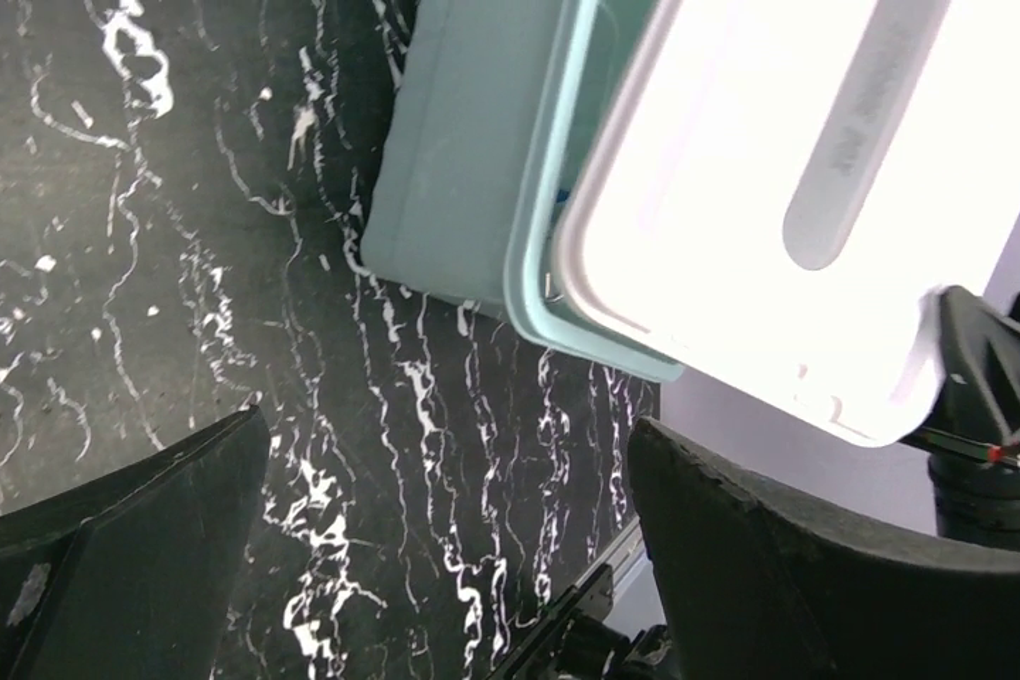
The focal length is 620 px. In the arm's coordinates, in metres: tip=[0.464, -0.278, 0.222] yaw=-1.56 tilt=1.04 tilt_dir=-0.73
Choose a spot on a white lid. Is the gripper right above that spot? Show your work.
White lid: pixel (778, 216)
Where the gripper would land: (112, 328)
Error right in the image: about 0.194 m
Error up in the image: about 0.052 m
Image right, in the arm's axes = (cos(yaw), sin(yaw)) = (cos(-1.56), sin(-1.56)) = (0.011, -1.000)
Image up, in the arm's axes = (-sin(yaw), cos(yaw)) = (1.000, 0.011)
Move = error right * image right + error up * image up = 0.194 * (0.011, -1.000) + 0.052 * (1.000, 0.011) = (0.054, -0.193) m
Target = tip + move = (0.464, -0.278) + (0.054, -0.193) = (0.518, -0.471) m
Length of the move = sqrt(0.054^2 + (-0.193)^2) = 0.200 m
Lined up (within 0.02 m)? 0.200 >= 0.02, so no
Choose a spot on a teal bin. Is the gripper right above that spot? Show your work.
Teal bin: pixel (514, 64)
Where the gripper would land: (112, 328)
Error right in the image: about 0.153 m
Error up in the image: about 0.124 m
Image right, in the arm's axes = (cos(yaw), sin(yaw)) = (cos(-1.56), sin(-1.56)) = (0.011, -1.000)
Image up, in the arm's axes = (-sin(yaw), cos(yaw)) = (1.000, 0.011)
Move = error right * image right + error up * image up = 0.153 * (0.011, -1.000) + 0.124 * (1.000, 0.011) = (0.126, -0.152) m
Target = tip + move = (0.464, -0.278) + (0.126, -0.152) = (0.590, -0.430) m
Length of the move = sqrt(0.126^2 + (-0.152)^2) = 0.197 m
Lined up (within 0.02 m)? 0.197 >= 0.02, so no
